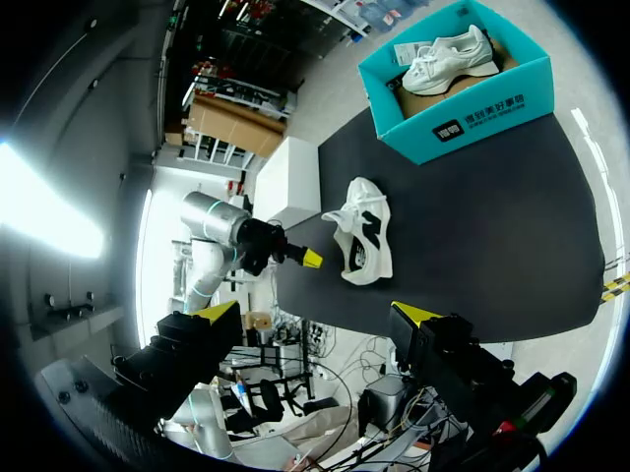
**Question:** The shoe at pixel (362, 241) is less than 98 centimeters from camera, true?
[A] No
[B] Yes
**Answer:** [B]

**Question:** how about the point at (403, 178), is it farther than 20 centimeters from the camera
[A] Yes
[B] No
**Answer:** [A]

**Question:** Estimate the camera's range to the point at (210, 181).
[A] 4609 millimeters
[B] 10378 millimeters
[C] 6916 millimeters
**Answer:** [A]

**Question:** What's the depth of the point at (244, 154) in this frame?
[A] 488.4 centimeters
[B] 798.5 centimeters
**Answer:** [A]

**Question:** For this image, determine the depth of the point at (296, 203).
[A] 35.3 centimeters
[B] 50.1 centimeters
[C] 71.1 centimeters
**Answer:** [C]

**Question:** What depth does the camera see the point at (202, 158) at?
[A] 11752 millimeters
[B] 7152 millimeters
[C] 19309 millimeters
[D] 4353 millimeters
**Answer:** [D]

